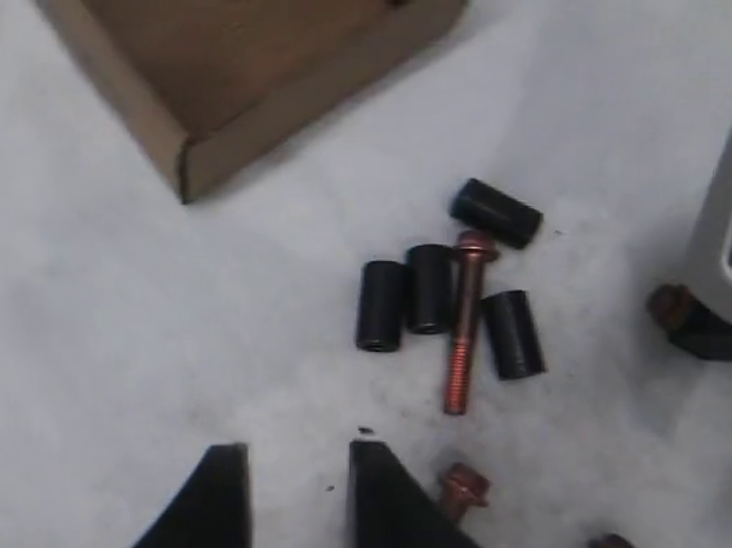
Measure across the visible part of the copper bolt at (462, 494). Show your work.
True size ≈ 1.5 cm
Opposite edges: (444, 476), (474, 506)
Size in pixels = √((474 - 444)² + (506 - 476)²) = 42 px
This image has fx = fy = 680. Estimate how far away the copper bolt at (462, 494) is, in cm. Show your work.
Depth = focal length × true size / size in pixels = 680 × 1.5 / 42 = 24.3 cm
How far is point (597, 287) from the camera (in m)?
0.287
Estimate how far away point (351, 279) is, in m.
0.275
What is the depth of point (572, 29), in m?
0.316
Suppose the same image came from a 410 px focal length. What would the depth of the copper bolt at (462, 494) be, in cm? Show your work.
Depth = focal length × true size / size in pixels = 410 × 1.5 / 42 = 14.6 cm
